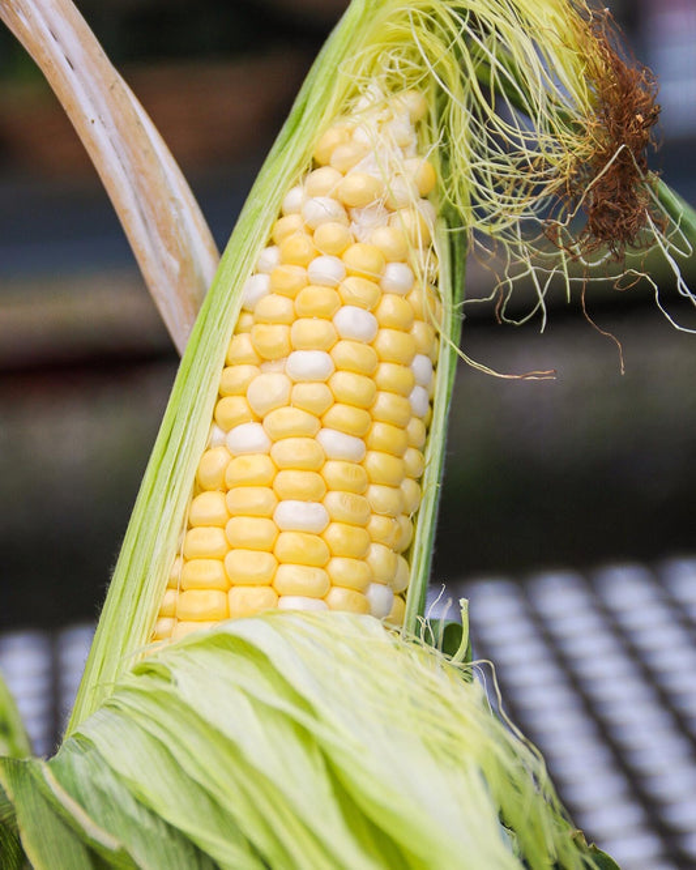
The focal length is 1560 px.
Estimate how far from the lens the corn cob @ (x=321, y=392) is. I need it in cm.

27.1 centimeters

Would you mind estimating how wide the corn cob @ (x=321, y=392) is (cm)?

3.7 centimeters

